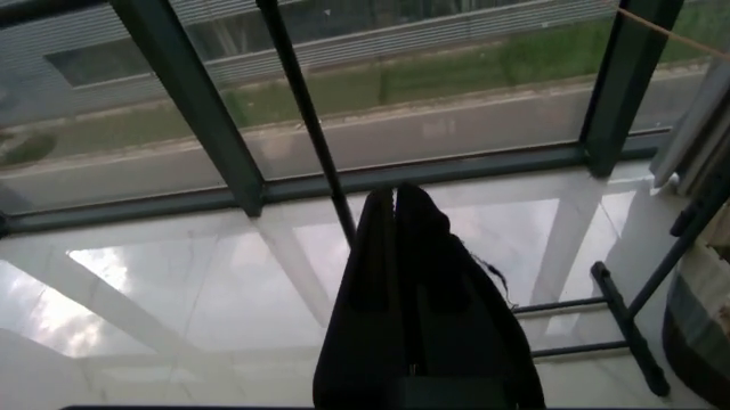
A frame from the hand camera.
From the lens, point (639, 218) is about 1.381 meters away.
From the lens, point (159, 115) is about 1.489 meters away.
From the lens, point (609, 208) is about 1.429 meters away.
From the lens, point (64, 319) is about 1.552 meters away.
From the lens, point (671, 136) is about 1.321 meters away.
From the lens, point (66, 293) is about 1.638 meters away.
